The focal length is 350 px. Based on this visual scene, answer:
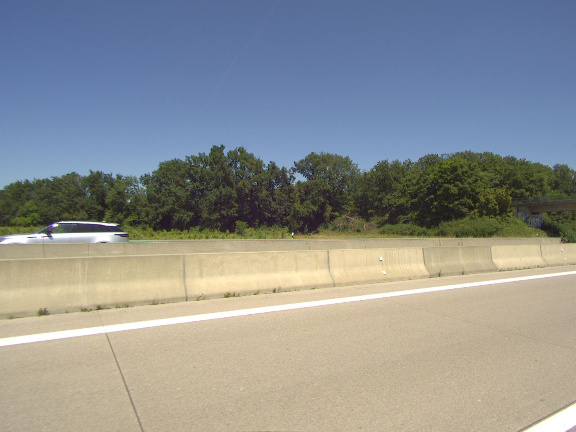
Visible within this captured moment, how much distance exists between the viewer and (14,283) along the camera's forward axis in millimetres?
5137

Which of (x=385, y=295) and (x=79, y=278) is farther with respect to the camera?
(x=385, y=295)

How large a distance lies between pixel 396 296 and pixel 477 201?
227 feet

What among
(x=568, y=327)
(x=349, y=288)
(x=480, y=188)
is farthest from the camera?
(x=480, y=188)

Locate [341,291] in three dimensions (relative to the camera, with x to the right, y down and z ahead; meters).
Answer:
(1.09, 1.52, 7.43)

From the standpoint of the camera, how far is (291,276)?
7823 millimetres

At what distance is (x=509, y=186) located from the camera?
254 ft

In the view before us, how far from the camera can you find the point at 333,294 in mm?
7162

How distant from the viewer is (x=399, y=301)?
21.8 ft

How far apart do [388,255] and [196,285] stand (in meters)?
5.44

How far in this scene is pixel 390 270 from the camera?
31.3 feet

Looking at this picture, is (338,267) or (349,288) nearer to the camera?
(349,288)

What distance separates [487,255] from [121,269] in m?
11.5

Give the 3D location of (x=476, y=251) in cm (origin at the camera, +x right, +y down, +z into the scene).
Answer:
(620, 113, 1205)

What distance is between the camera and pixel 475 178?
69825 millimetres

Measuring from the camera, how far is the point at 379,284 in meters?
8.47

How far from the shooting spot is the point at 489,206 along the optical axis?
2595 inches

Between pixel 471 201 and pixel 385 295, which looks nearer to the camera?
pixel 385 295

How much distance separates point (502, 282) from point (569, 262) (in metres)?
7.93

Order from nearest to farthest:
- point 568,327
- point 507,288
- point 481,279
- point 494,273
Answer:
point 568,327
point 507,288
point 481,279
point 494,273

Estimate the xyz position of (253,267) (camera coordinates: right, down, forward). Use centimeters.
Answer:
(-73, 103, 737)

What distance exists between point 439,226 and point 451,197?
581 centimetres

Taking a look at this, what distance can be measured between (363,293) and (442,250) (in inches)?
195
